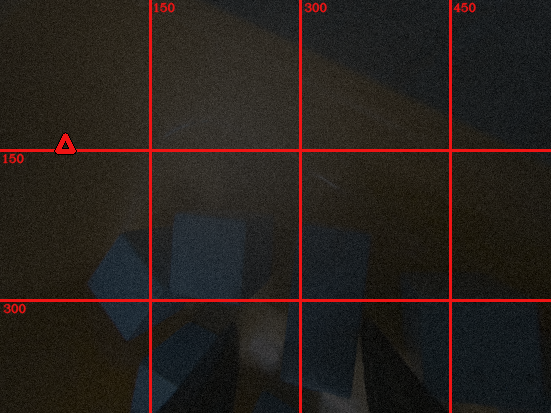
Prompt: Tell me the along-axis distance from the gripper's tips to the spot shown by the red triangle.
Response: 3.4 centimetres

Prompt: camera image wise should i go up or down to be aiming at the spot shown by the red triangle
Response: Up

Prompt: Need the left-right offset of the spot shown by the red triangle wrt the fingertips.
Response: Left 9.7 centimetres

